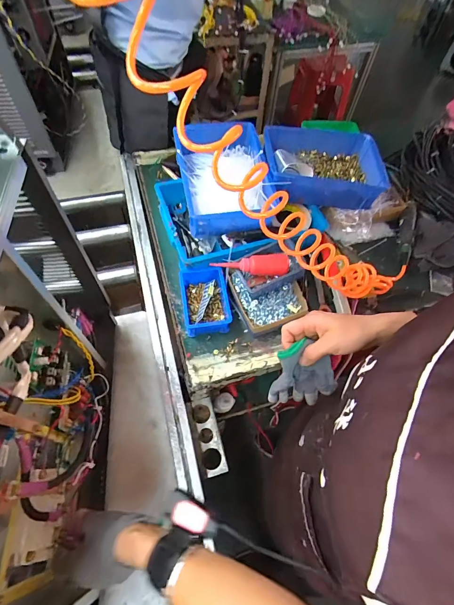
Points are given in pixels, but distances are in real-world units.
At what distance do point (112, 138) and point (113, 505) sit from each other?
1.053 meters

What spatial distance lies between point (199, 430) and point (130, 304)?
1.041 meters

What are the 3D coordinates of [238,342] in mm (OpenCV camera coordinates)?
(24, 87, 696)

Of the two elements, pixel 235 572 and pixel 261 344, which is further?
pixel 261 344

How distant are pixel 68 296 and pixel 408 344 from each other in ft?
1.953

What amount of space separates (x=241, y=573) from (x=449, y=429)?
27.7 cm

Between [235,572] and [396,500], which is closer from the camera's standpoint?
[396,500]

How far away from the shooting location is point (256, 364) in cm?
66.8

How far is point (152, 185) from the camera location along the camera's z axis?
0.968 meters

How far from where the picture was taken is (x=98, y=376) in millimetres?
615

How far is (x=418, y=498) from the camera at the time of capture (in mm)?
177

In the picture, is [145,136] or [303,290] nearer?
[303,290]

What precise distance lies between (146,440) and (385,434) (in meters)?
0.498

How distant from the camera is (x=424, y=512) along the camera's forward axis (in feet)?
0.561

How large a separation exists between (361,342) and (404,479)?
0.777 ft

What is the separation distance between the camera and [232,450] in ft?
4.325

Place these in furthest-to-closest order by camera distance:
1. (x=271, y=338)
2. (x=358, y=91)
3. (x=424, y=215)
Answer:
(x=358, y=91), (x=424, y=215), (x=271, y=338)

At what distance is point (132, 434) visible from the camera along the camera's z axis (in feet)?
2.025

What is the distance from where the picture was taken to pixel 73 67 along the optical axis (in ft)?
4.575

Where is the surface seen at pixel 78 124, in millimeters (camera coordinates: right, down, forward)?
(-488, -586, 1049)

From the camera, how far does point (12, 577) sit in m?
0.405

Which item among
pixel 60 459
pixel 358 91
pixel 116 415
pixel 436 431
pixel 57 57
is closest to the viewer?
pixel 436 431

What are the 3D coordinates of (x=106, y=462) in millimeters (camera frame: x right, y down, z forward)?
(-223, 295, 589)
